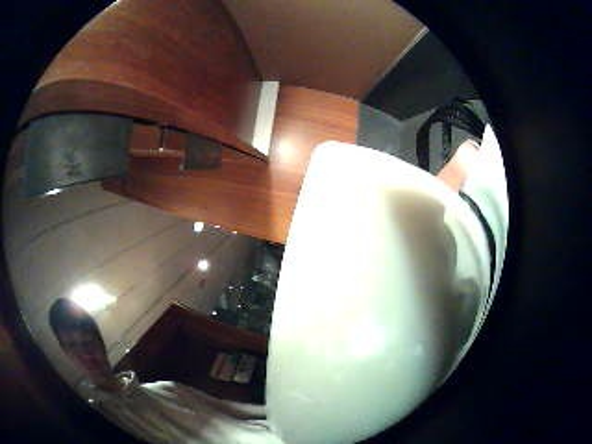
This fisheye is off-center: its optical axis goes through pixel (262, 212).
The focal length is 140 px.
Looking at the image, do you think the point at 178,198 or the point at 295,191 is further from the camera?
the point at 178,198

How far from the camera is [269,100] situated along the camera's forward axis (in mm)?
454

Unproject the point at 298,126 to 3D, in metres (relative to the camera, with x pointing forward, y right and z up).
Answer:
(0.495, 0.140, 0.332)

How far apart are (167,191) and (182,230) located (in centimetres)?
195.7

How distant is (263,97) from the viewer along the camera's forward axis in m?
0.452

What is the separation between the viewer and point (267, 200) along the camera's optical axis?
614 mm

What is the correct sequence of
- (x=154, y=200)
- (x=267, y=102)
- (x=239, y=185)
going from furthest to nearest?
(x=154, y=200) → (x=239, y=185) → (x=267, y=102)

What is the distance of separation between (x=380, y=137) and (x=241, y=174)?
0.605 metres

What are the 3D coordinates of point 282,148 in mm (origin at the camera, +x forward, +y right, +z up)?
(536, 77, 252)

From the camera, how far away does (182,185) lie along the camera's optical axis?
2.423ft

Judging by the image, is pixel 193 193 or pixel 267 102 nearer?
pixel 267 102

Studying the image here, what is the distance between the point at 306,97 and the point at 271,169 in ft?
1.086

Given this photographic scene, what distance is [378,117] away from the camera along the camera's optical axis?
1.308ft

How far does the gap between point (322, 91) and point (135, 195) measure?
141.9 centimetres

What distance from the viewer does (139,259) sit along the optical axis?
161.5 centimetres

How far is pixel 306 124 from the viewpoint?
485 mm

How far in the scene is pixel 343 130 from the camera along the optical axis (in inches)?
17.85

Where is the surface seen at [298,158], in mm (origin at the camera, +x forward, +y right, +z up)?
(530, 141, 212)

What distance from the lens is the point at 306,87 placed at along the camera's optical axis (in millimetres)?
433

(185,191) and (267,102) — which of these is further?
(185,191)

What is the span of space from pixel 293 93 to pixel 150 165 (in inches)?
37.32

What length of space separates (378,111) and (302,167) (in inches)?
16.17

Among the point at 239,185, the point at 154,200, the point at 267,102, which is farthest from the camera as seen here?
the point at 154,200
